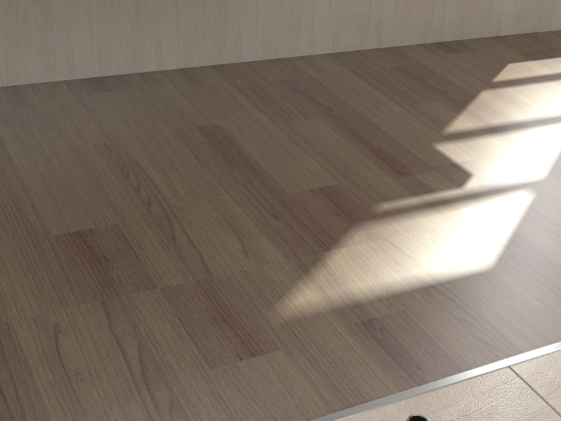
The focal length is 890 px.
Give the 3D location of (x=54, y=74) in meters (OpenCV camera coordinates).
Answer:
(-0.74, -0.44, 2.91)

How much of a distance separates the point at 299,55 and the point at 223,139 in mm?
790

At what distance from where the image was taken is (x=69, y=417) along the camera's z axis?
1632 mm

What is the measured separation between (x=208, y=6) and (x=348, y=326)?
4.97 feet

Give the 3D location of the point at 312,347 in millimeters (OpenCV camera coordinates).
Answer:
(67, 283, 1862)

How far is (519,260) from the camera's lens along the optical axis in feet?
7.29

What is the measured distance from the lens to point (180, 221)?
224cm

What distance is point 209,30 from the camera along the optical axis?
3091mm

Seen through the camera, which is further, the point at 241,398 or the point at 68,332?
the point at 68,332

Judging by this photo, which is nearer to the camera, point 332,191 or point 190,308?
point 190,308

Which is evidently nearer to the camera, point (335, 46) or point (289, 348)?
point (289, 348)

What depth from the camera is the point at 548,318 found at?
6.64 feet

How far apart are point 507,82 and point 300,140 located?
1.00m

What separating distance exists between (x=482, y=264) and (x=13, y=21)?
63.6 inches

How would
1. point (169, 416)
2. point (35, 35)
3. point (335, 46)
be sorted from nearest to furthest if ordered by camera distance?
1. point (169, 416)
2. point (35, 35)
3. point (335, 46)

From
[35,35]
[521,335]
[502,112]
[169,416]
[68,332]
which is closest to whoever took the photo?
[169,416]

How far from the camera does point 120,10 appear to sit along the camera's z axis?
290 centimetres

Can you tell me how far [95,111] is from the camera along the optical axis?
2.75 m

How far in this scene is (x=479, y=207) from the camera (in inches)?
96.1

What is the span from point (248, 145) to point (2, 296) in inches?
37.7

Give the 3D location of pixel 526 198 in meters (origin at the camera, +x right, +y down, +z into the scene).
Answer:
(0.69, -0.03, 2.51)

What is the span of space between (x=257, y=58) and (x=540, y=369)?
1.75 metres

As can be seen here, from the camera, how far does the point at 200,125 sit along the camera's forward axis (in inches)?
108
